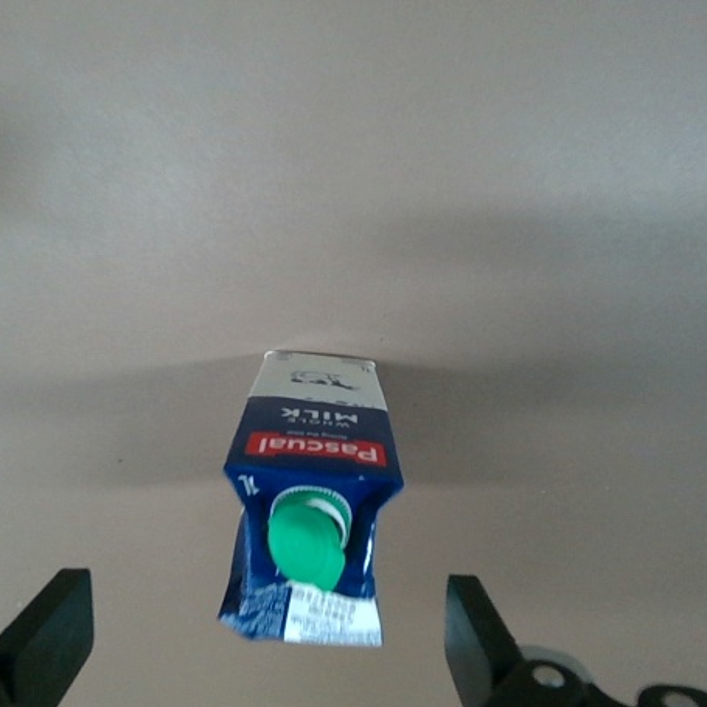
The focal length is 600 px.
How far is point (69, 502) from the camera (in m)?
0.448
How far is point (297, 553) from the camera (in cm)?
21.8
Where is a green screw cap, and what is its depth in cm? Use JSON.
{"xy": [311, 516], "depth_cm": 21.7}
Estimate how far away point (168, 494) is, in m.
0.444
